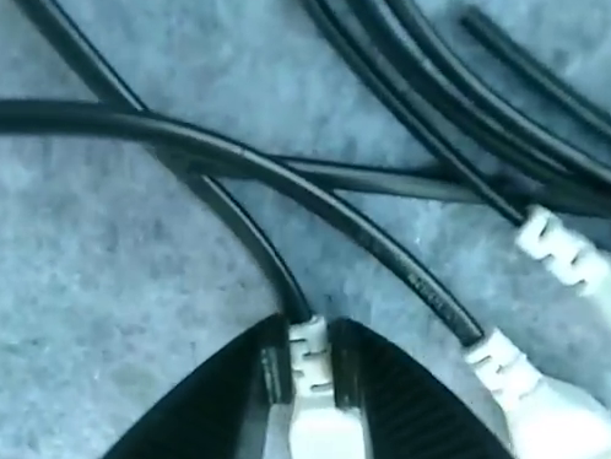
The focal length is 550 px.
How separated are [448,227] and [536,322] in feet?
0.111

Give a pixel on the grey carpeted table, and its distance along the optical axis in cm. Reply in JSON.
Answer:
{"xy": [77, 252], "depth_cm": 15.0}

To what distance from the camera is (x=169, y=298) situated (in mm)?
150

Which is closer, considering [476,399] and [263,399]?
[263,399]

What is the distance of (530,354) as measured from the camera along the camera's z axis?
0.451ft

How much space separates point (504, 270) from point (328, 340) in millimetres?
45

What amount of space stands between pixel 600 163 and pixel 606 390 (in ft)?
0.204

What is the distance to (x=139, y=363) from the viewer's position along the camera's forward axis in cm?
16.3

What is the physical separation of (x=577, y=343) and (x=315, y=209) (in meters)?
0.073

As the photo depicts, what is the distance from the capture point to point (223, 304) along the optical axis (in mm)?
147

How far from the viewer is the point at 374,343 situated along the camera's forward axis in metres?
0.117

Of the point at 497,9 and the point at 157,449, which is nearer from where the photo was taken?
the point at 157,449

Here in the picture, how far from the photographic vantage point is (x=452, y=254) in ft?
0.430

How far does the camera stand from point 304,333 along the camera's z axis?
13.2cm

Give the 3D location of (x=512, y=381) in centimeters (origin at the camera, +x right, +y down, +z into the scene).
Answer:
(5.0, 3.7, 13.3)

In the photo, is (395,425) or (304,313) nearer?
(395,425)

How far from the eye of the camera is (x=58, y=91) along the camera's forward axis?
0.134m

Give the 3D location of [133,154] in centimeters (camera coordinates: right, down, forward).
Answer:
(-4.0, -1.8, 13.3)
